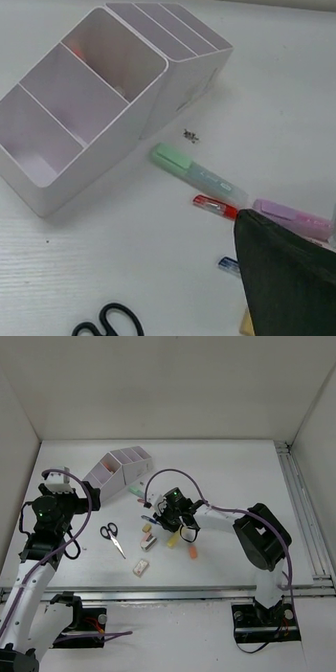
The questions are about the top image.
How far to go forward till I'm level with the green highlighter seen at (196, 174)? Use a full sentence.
The fingertips would draw even with the green highlighter seen at (196, 174) after a forward move of 0.202 m.
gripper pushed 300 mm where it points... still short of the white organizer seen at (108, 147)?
No.
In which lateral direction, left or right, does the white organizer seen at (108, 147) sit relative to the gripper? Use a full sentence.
Horizontally, the white organizer seen at (108, 147) is offset from the gripper to the left.
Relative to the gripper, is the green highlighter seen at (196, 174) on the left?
No.
